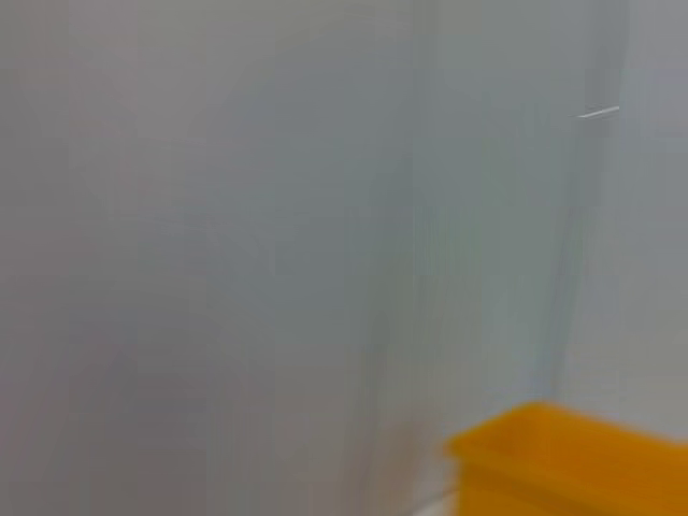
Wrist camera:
- camera-to-point at <384, 369> distance: 51.8 cm
- the trash can at <571, 458> z distance from camera: 54.8 cm
- deeper of the point at <245, 455> and the point at <27, 220>: The point at <245, 455>
